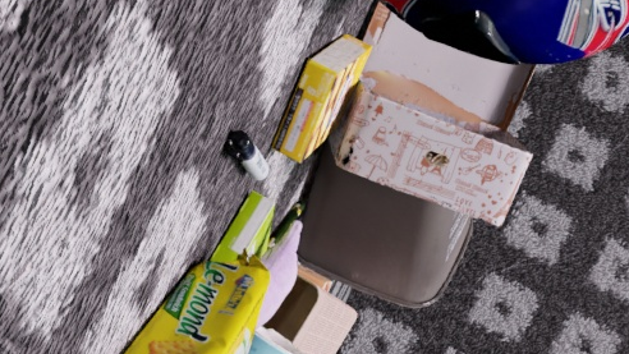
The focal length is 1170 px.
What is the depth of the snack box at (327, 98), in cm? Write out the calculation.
Edges: (352, 36), (285, 156)
Actual size ≈ 12.3 cm
Apparent size = √((352 − 285)² + (156 − 36)²) = 137 px
Depth = focal length × actual size / apparent size = 1170 × 12.3 / 137 = 105.0 cm
